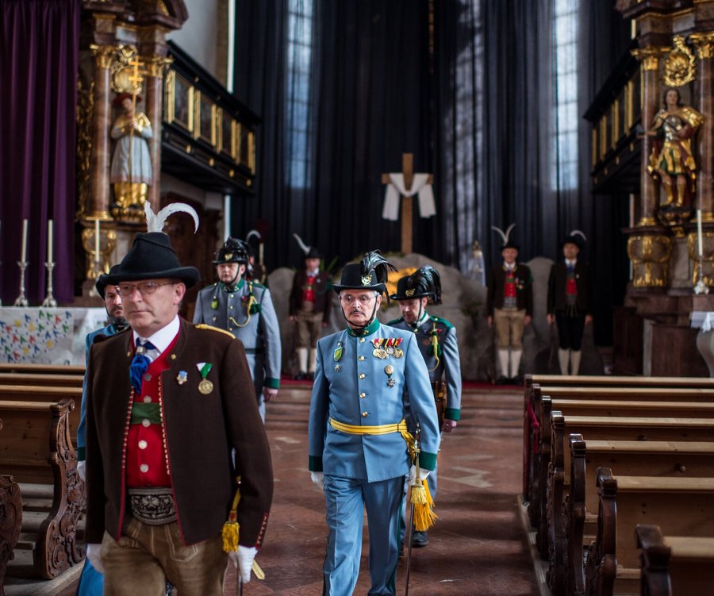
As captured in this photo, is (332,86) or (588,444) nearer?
(588,444)

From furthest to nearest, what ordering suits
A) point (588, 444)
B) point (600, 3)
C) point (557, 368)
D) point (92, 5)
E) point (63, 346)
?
point (600, 3), point (557, 368), point (92, 5), point (63, 346), point (588, 444)

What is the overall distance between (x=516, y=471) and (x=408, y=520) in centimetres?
165

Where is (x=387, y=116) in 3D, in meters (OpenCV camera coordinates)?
(0.61, -3.64, 15.38)

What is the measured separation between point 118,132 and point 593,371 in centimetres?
703

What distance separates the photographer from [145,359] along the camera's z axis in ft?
6.92

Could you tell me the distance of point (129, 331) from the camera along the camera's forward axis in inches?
89.3

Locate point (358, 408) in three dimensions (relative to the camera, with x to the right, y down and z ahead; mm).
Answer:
(5, 455, 3164)

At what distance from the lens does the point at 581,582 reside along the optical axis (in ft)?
10.4

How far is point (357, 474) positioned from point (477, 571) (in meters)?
1.32

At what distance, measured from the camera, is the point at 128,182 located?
8.88m

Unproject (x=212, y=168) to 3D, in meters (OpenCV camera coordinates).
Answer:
(-2.19, -1.95, 11.57)

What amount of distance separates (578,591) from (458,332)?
745 cm

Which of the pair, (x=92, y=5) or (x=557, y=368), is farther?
(x=557, y=368)

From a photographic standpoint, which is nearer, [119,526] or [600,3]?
[119,526]

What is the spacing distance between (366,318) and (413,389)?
1.18 ft

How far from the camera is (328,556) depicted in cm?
301

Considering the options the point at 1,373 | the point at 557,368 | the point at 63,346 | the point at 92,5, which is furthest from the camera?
the point at 557,368

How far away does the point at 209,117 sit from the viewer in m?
11.6

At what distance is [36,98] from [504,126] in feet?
29.4

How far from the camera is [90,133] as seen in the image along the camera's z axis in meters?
8.92

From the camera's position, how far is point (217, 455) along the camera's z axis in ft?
7.02

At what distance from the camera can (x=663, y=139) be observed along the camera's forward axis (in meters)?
8.63
